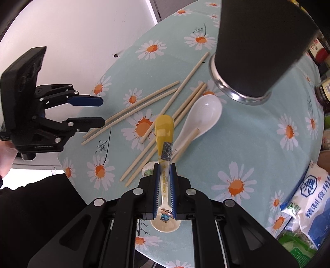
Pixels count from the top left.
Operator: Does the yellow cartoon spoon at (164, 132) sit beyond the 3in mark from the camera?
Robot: yes
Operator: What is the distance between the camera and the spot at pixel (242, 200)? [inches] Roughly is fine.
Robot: 6in
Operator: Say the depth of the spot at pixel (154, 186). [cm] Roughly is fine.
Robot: 9cm
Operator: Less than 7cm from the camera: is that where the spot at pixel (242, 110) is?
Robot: no
